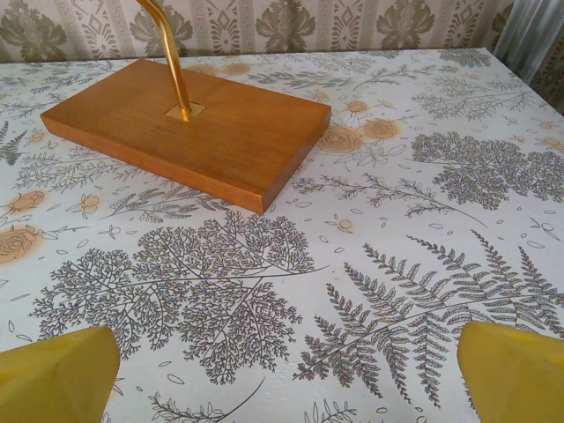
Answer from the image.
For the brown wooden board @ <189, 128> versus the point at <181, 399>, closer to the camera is the point at <181, 399>.
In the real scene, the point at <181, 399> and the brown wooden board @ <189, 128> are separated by 18.9 centimetres, point to point.
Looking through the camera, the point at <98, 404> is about 8.5 centimetres away.
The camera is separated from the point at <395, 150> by 27.9 centimetres.
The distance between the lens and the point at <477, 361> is 8.6 centimetres.
